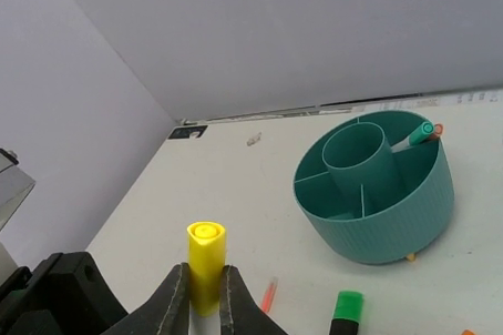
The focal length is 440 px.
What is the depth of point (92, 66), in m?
0.85
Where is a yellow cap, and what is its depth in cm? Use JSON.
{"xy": [206, 234], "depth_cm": 13.6}
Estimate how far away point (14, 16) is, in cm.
74.8
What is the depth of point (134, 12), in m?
0.77
